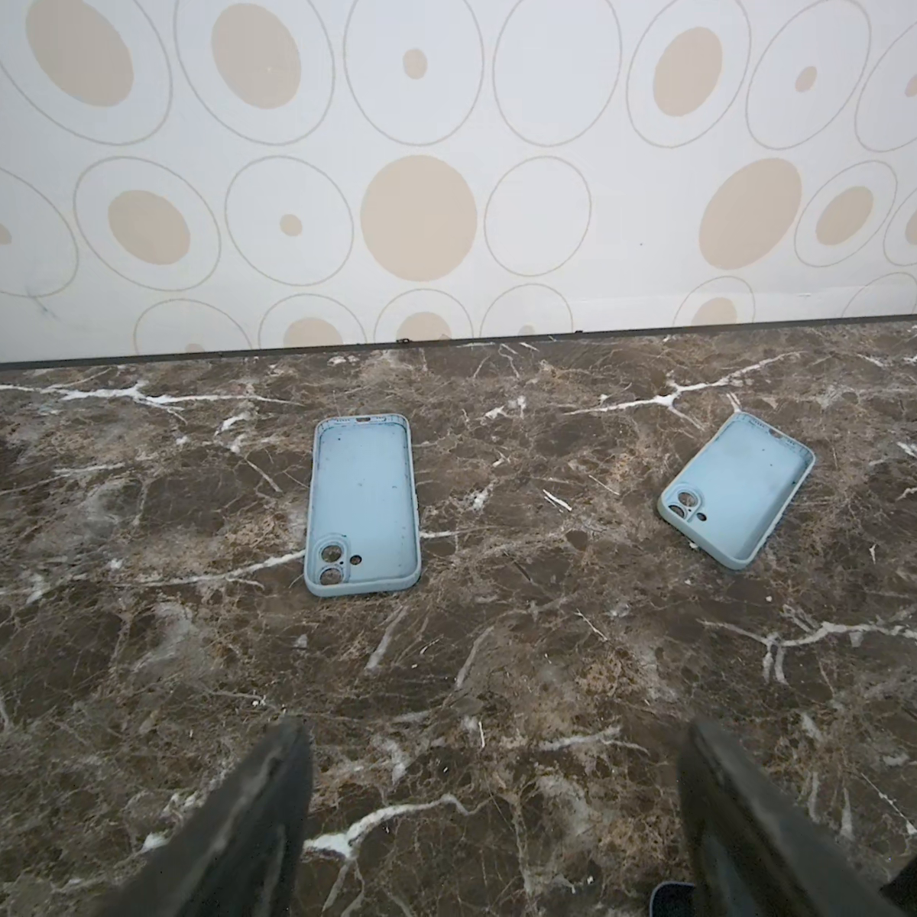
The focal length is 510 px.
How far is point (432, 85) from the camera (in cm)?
39.7
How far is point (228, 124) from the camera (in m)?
0.389
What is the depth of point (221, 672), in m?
0.297
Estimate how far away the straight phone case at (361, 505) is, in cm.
36.4
